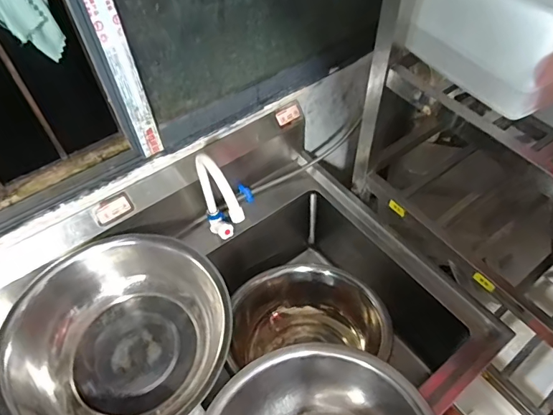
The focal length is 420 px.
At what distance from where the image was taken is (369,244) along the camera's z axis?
3.281ft

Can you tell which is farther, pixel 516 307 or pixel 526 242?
pixel 526 242

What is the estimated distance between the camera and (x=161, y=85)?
821 mm

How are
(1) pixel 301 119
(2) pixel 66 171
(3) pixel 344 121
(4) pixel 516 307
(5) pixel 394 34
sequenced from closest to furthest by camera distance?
1. (5) pixel 394 34
2. (4) pixel 516 307
3. (2) pixel 66 171
4. (1) pixel 301 119
5. (3) pixel 344 121

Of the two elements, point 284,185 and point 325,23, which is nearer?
point 325,23

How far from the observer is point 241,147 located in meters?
1.013

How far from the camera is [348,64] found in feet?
3.609

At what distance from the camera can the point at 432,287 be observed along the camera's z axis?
881 millimetres

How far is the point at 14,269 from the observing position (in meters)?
0.881

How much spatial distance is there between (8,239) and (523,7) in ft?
3.117

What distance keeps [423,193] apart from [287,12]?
0.634m

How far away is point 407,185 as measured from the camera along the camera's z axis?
1.234 m

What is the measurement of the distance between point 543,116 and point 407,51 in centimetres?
64.6

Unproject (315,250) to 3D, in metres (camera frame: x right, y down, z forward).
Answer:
(0.121, 0.132, 1.266)

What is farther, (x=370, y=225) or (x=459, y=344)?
(x=370, y=225)

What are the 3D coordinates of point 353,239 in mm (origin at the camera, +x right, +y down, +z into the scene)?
(198, 81, 1041)

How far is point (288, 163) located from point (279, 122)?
0.418 feet

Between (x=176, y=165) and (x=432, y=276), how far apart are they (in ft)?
2.075

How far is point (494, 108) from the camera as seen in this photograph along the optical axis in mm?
674

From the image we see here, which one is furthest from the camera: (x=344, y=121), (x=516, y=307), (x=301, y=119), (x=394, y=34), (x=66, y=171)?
(x=344, y=121)

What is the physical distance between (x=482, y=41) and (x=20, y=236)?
0.882 m

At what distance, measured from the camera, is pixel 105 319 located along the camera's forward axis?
0.870 m

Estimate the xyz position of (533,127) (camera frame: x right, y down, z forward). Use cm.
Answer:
(68.5, -21.2, 107.5)
